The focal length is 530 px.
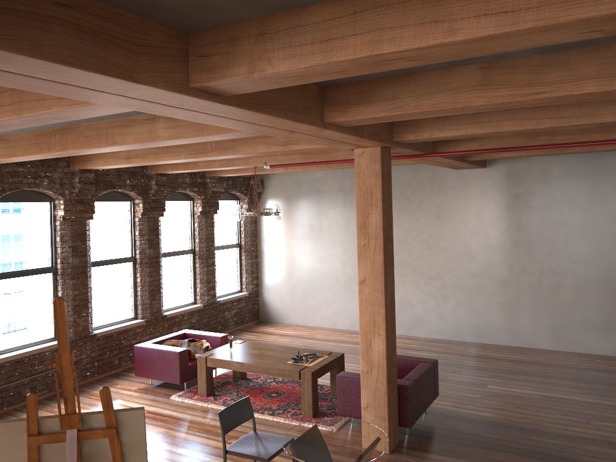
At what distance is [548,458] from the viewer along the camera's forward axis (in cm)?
516

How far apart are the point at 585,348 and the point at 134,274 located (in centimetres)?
748

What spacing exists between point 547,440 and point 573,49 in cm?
423

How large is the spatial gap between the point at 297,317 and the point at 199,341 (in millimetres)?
3832

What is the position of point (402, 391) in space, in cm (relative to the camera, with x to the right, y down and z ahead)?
(99, 194, 560)

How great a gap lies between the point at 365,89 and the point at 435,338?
7.08 meters

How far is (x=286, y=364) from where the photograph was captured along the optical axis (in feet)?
21.6

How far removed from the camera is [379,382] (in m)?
5.36

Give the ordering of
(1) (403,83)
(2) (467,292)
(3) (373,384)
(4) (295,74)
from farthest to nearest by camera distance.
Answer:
(2) (467,292)
(3) (373,384)
(1) (403,83)
(4) (295,74)

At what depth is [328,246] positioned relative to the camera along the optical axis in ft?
35.7

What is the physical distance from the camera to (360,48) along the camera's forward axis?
223cm

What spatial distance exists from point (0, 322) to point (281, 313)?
5729 millimetres

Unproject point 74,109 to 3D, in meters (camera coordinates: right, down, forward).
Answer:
(-1.39, -0.58, 3.18)

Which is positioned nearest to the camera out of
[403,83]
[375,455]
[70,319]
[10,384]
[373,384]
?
[375,455]

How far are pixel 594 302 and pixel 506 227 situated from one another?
69.8 inches

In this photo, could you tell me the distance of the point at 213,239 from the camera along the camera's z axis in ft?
34.2

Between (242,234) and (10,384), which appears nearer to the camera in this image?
(10,384)

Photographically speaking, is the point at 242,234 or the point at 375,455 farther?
the point at 242,234

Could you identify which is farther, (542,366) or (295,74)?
(542,366)

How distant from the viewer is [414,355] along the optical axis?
28.8 ft

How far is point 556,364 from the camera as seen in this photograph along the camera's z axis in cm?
809

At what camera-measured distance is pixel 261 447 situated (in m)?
3.99

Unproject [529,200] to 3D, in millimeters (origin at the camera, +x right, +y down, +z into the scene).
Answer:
(3745, -97, 9002)
